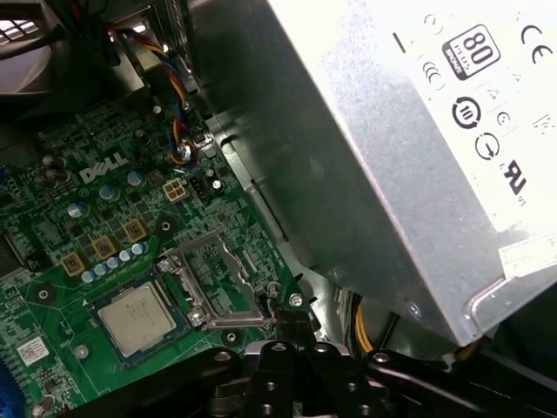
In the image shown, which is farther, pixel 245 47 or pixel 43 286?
pixel 43 286

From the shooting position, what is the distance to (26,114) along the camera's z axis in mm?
138

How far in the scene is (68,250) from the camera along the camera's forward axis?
19.1 cm

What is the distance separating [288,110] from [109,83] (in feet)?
0.29

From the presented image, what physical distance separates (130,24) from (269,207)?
12.0 cm

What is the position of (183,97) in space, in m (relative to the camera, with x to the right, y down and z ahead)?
(-0.035, -0.045, 0.129)

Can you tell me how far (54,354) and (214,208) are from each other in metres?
0.12

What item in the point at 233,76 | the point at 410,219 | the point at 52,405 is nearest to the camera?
the point at 410,219

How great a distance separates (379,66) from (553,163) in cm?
4.4

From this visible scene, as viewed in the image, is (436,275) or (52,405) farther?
(52,405)

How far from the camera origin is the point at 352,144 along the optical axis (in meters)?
0.07

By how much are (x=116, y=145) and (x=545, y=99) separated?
19.4cm

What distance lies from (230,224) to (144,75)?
0.09 meters

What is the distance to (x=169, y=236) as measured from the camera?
7.83 inches

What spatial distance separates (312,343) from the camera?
0.13 meters

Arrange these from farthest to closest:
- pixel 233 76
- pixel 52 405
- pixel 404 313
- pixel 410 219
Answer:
pixel 52 405
pixel 233 76
pixel 404 313
pixel 410 219

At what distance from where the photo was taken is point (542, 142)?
7.4 cm

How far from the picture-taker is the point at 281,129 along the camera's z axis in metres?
0.10

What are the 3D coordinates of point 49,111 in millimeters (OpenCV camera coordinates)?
(-94, -43, 141)

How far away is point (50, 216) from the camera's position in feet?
0.62

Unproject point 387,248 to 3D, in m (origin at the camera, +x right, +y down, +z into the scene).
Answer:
(0.025, 0.007, 0.078)

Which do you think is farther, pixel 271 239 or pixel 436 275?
pixel 271 239

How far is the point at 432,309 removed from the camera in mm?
73
